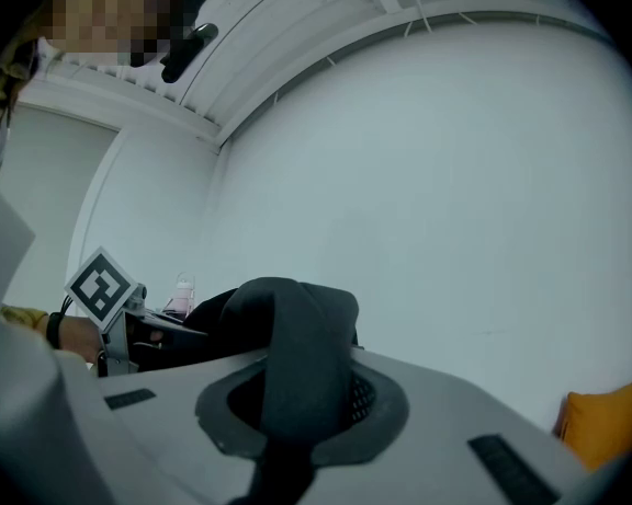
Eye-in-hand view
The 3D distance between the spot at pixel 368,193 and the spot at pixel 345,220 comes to 11.9 cm.
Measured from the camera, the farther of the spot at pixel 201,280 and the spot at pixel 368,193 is the spot at pixel 201,280.
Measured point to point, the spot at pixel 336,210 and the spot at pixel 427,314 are 42.7 cm apart.
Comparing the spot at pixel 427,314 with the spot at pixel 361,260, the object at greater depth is the spot at pixel 361,260.
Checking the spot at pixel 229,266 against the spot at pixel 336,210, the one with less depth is the spot at pixel 336,210.
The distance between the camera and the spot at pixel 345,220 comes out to 54.9 cm.
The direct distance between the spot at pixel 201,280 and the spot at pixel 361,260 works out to 118.3 cm.
